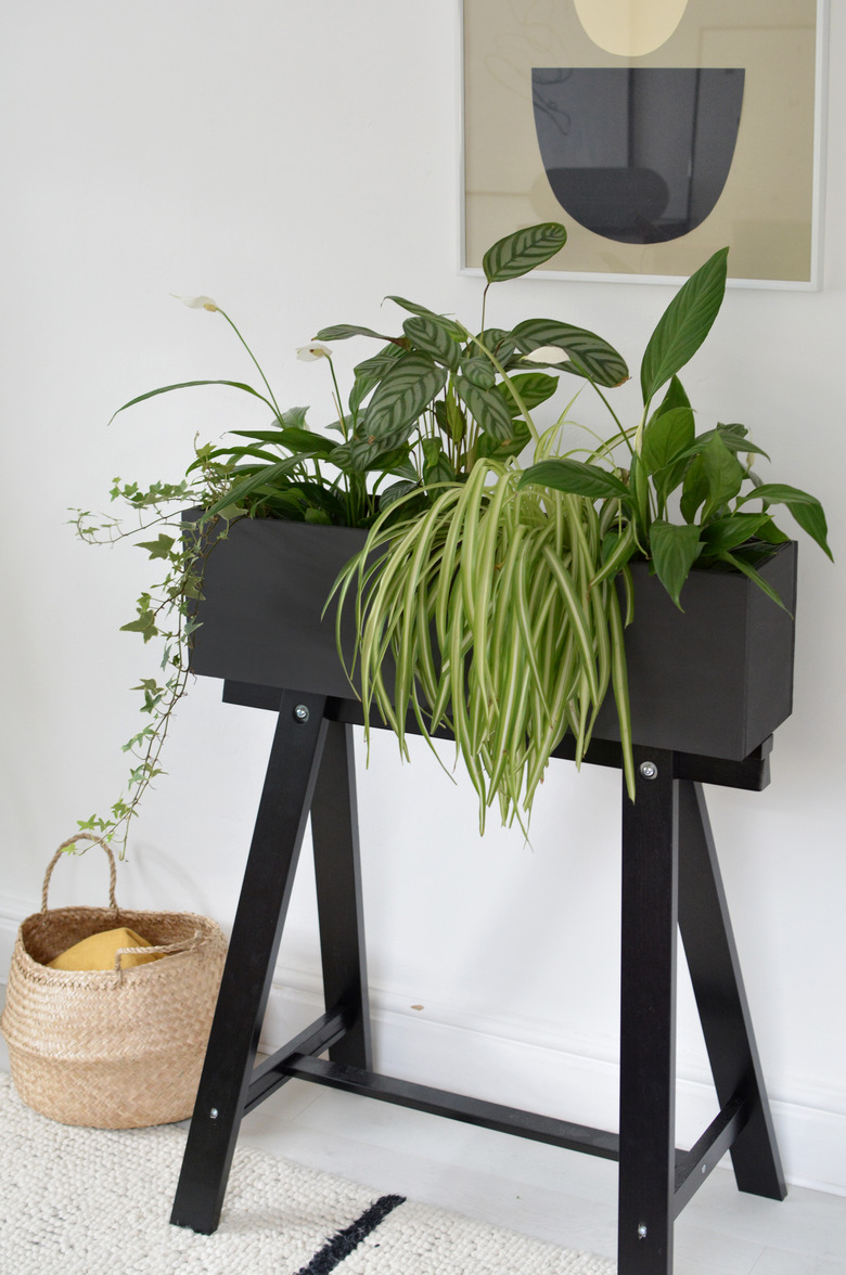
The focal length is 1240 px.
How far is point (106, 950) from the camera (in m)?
1.802
